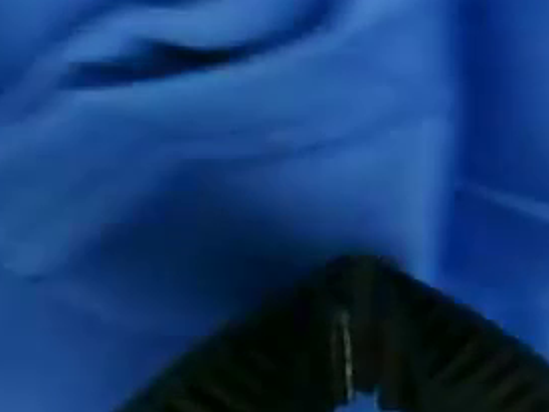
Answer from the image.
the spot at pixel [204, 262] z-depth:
13.0 centimeters.
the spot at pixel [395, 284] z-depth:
12.0 centimeters.
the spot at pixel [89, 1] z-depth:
11.2 centimeters.
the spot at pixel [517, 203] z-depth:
11.9 centimeters.
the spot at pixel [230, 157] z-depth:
11.9 centimeters.
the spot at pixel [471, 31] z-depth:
11.0 centimeters.
